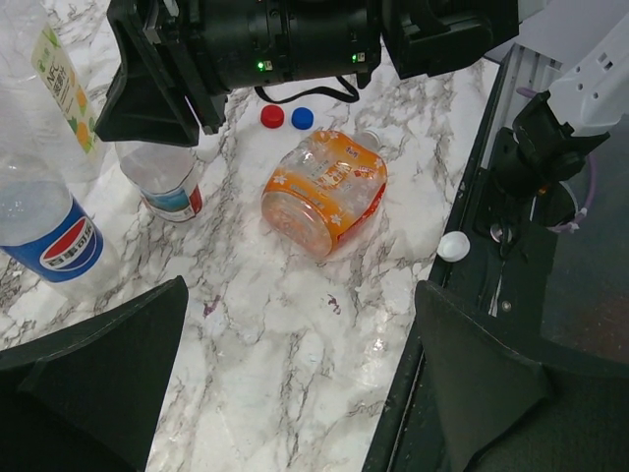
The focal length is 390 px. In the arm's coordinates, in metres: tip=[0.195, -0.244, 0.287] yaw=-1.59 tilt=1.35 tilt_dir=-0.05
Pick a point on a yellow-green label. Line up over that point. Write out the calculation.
Yellow-green label: at (53, 66)
Going straight down, the gripper lands at: (272, 382)
Error right in the picture ≈ -0.213 m
Error up in the picture ≈ 0.242 m
Picture right, in the arm's axes = (cos(yaw), sin(yaw)) = (cos(-1.59), sin(-1.59)) = (-0.019, -1.000)
Picture up, in the arm's axes = (-sin(yaw), cos(yaw)) = (1.000, -0.019)
Move = error right × picture right + error up × picture up = -0.213 × (-0.019, -1.000) + 0.242 × (1.000, -0.019) = (0.246, 0.208) m
Target = tip + move = (0.195, -0.244) + (0.246, 0.208) = (0.441, -0.036) m
Length of the move = √(0.246² + 0.208²) = 0.322 m
Lined up already (within 0.02 m)? 0.322 ≥ 0.02, so no
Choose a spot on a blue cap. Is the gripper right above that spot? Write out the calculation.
Blue cap: at (302, 118)
Going straight down, the gripper lands at: (272, 382)
Error right in the picture ≈ 0.021 m
Error up in the picture ≈ 0.339 m
Picture right, in the arm's axes = (cos(yaw), sin(yaw)) = (cos(-1.59), sin(-1.59)) = (-0.019, -1.000)
Picture up, in the arm's axes = (-sin(yaw), cos(yaw)) = (1.000, -0.019)
Move = error right × picture right + error up × picture up = 0.021 × (-0.019, -1.000) + 0.339 × (1.000, -0.019) = (0.339, -0.027) m
Target = tip + move = (0.195, -0.244) + (0.339, -0.027) = (0.534, -0.271) m
Length of the move = √(0.339² + (-0.027)²) = 0.340 m
Lined up (within 0.02 m)? 0.340 ≥ 0.02, so no
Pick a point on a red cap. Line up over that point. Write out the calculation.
Red cap: at (271, 117)
Going straight down, the gripper lands at: (272, 382)
Error right in the picture ≈ -0.019 m
Error up in the picture ≈ 0.335 m
Picture right, in the arm's axes = (cos(yaw), sin(yaw)) = (cos(-1.59), sin(-1.59)) = (-0.019, -1.000)
Picture up, in the arm's axes = (-sin(yaw), cos(yaw)) = (1.000, -0.019)
Move = error right × picture right + error up × picture up = -0.019 × (-0.019, -1.000) + 0.335 × (1.000, -0.019) = (0.335, 0.013) m
Target = tip + move = (0.195, -0.244) + (0.335, 0.013) = (0.530, -0.231) m
Length of the move = √(0.335² + 0.013²) = 0.335 m
Lined up already (within 0.02 m)? 0.335 ≥ 0.02, so no
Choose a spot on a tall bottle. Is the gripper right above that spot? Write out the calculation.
Tall bottle: at (46, 117)
Going straight down, the gripper lands at: (272, 382)
Error right in the picture ≈ -0.222 m
Error up in the picture ≈ 0.211 m
Picture right, in the arm's axes = (cos(yaw), sin(yaw)) = (cos(-1.59), sin(-1.59)) = (-0.019, -1.000)
Picture up, in the arm's axes = (-sin(yaw), cos(yaw)) = (1.000, -0.019)
Move = error right × picture right + error up × picture up = -0.222 × (-0.019, -1.000) + 0.211 × (1.000, -0.019) = (0.215, 0.218) m
Target = tip + move = (0.195, -0.244) + (0.215, 0.218) = (0.410, -0.026) m
Length of the move = √(0.215² + 0.218²) = 0.306 m
Lined up (within 0.02 m)? 0.306 ≥ 0.02, so no
